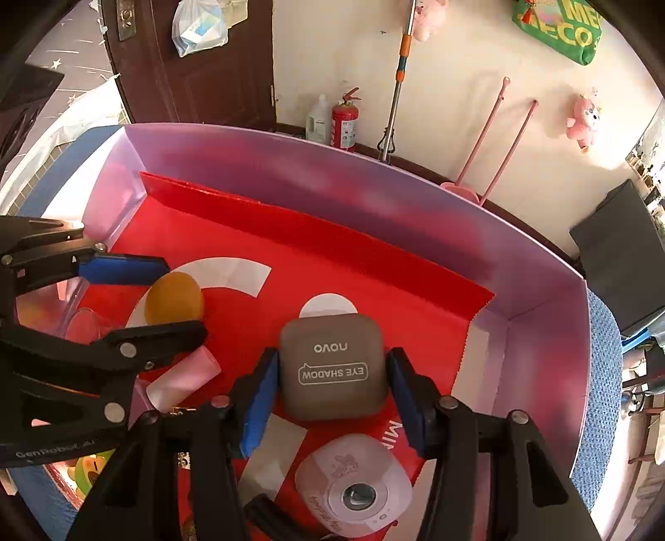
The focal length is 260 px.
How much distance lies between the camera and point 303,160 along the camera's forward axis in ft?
0.344

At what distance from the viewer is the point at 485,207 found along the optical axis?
45.33 inches

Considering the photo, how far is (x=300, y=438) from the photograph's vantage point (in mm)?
111

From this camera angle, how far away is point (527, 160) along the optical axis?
2.610 ft

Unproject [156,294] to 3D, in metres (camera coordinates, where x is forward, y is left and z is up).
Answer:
(0.113, 0.095, -0.003)

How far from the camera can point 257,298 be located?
13.8 centimetres

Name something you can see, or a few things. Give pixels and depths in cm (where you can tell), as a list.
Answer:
- dark wooden door [187,79]
- fire extinguisher [344,123]: 100.7 cm

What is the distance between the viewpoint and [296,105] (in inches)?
44.23

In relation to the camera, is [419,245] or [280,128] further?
[280,128]

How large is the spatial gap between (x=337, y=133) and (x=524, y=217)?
108.4cm

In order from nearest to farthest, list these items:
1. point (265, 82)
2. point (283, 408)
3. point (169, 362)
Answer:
point (169, 362) → point (283, 408) → point (265, 82)

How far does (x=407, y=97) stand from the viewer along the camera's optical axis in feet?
2.796

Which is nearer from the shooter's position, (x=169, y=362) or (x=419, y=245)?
(x=169, y=362)

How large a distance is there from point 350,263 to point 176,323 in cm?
9.5

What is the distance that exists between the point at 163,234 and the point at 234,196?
0.224 feet

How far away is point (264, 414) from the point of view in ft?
0.280

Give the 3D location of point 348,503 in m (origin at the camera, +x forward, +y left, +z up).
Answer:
(0.077, -0.006, -0.088)

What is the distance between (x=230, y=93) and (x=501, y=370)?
4.180 feet
